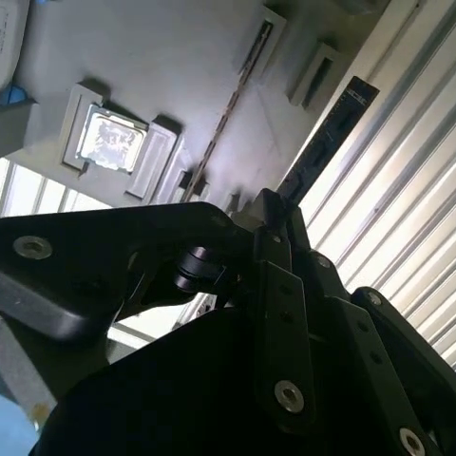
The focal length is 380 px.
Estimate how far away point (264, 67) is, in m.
0.215
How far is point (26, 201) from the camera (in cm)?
27.0
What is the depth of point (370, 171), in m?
0.254
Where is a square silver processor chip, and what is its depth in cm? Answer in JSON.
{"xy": [112, 140], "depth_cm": 22.9}
